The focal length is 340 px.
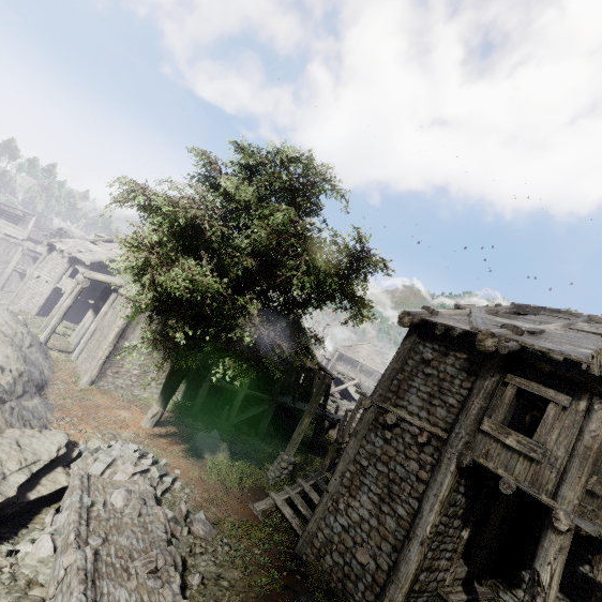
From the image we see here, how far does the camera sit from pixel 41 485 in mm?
8612

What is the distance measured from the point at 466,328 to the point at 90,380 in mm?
17726

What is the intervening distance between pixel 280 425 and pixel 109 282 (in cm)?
1492

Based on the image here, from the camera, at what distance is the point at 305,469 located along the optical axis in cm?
1785

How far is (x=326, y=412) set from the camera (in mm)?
25238

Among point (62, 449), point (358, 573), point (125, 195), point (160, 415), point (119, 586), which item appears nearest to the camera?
point (119, 586)

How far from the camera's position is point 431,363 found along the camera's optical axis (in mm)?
10090

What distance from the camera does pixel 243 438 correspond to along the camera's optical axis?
764 inches

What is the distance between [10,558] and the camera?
6.91m

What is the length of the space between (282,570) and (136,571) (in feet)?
12.6

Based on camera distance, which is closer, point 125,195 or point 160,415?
point 125,195

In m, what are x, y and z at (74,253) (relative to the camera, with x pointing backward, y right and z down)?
(-28.77, -19.07, -4.08)

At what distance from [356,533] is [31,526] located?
7598 mm

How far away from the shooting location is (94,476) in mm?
9518

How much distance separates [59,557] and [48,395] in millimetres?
10297

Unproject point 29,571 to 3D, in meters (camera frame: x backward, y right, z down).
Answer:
(-6.78, -5.18, 5.14)

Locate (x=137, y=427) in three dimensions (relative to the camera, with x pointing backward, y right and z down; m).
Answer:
(-15.04, -7.04, 5.43)

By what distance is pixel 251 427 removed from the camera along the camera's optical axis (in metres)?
22.9

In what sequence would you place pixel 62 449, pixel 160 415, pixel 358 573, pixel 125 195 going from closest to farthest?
pixel 358 573, pixel 62 449, pixel 125 195, pixel 160 415

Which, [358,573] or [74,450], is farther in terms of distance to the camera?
[74,450]

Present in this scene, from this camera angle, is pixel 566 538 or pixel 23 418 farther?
pixel 23 418

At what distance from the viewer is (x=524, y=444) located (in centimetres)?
766

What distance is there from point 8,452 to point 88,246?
26817 mm
